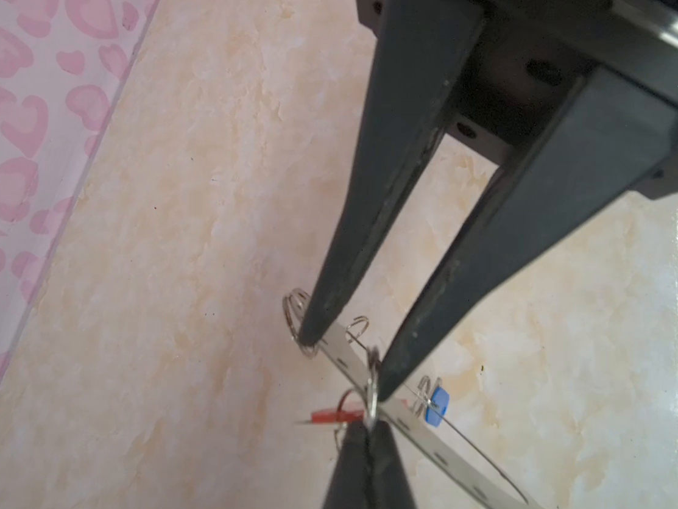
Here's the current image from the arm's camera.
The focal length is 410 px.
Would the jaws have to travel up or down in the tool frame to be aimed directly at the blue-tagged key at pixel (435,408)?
Down
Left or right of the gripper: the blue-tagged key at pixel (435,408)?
Right
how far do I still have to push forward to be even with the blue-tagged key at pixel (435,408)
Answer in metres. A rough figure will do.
0.16 m
